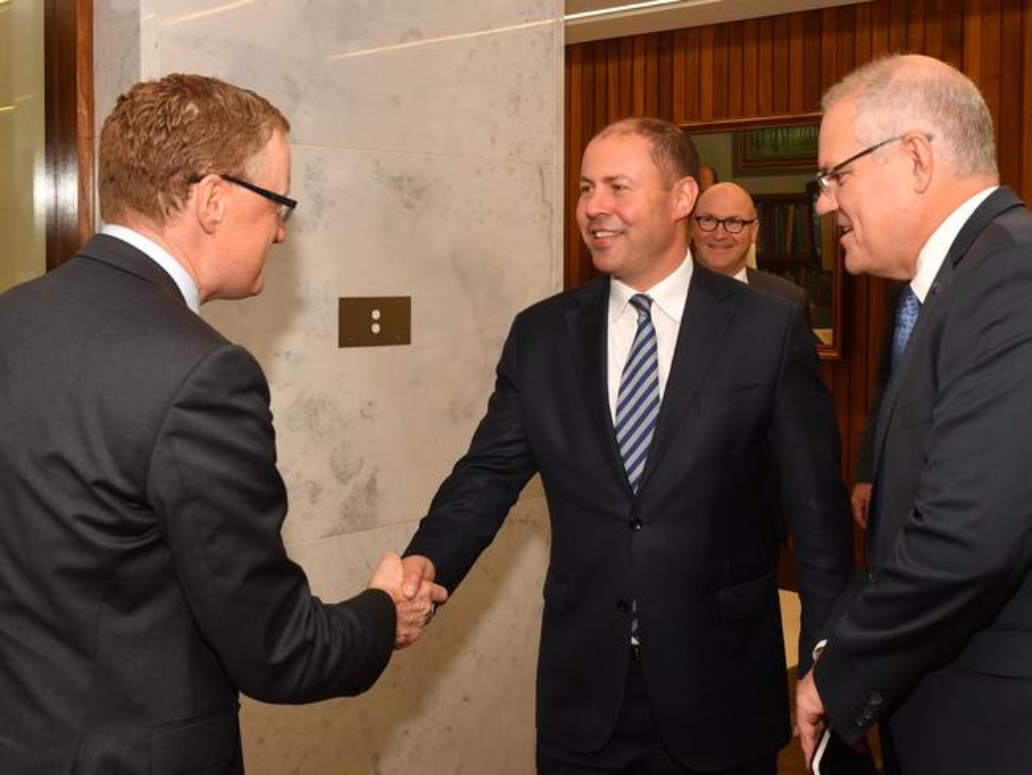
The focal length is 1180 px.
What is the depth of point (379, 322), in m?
3.416
